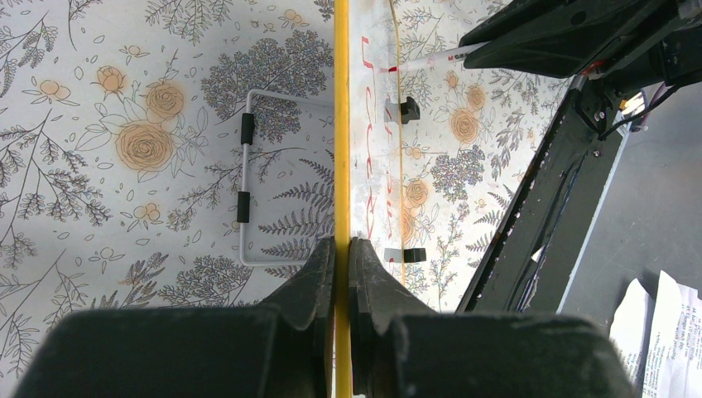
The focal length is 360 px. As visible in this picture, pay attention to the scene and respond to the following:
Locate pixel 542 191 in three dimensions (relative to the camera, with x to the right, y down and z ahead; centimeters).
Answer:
(24.7, -1.4, 46.0)

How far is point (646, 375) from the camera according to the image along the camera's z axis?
0.513m

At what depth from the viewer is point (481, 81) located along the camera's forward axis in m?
0.431

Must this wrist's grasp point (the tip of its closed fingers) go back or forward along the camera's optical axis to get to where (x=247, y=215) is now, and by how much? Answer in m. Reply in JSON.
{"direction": "forward", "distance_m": 0.153}

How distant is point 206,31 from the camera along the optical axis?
0.301 m

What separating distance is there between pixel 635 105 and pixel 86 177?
0.714 m

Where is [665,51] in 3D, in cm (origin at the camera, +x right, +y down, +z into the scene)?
(39.4, -19.0, 44.4)

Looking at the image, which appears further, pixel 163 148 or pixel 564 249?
pixel 564 249

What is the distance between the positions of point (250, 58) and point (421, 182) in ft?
0.682

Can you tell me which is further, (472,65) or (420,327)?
(472,65)

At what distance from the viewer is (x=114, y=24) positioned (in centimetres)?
27.3

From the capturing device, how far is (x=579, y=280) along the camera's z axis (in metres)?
0.476

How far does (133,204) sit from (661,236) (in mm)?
728

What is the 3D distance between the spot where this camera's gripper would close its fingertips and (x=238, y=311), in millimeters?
115

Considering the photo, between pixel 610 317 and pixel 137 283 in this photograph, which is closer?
pixel 137 283

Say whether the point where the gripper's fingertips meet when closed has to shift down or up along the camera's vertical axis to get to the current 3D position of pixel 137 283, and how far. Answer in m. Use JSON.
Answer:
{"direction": "down", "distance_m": 0.042}

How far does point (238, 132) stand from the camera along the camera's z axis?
0.306 meters

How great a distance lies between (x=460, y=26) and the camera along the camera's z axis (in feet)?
1.393

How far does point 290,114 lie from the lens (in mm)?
327

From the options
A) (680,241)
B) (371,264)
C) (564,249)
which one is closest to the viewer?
(371,264)

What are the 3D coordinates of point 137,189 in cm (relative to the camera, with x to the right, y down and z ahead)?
(-16.6, -1.0, 27.2)

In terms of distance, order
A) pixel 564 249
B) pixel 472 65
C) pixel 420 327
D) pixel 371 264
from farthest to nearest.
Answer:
pixel 564 249, pixel 472 65, pixel 371 264, pixel 420 327

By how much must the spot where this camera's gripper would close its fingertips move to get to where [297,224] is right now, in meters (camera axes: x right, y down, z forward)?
(-0.048, 0.001, 0.173)

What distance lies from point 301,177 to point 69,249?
18.2cm

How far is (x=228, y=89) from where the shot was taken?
305 millimetres

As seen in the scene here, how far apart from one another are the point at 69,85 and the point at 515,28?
0.321 m

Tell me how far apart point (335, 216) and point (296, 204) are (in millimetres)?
190
